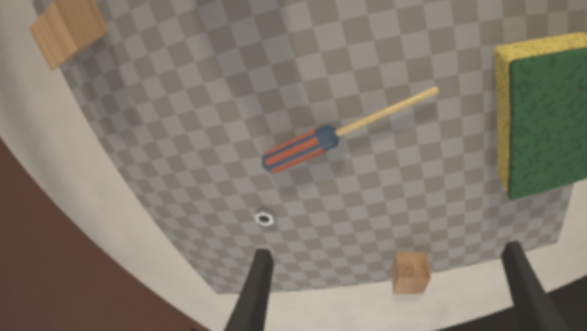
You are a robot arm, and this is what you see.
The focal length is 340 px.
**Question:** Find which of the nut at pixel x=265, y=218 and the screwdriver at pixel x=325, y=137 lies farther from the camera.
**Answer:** the nut

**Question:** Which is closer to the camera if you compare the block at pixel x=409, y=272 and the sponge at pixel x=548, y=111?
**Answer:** the sponge

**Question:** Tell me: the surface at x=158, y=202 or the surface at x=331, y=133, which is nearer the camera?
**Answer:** the surface at x=331, y=133

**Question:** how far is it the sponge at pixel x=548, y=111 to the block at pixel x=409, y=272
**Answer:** 15.8 centimeters

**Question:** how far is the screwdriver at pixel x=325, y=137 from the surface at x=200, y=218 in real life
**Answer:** 13.5 centimeters

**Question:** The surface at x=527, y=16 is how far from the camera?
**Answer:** 13.2 centimeters

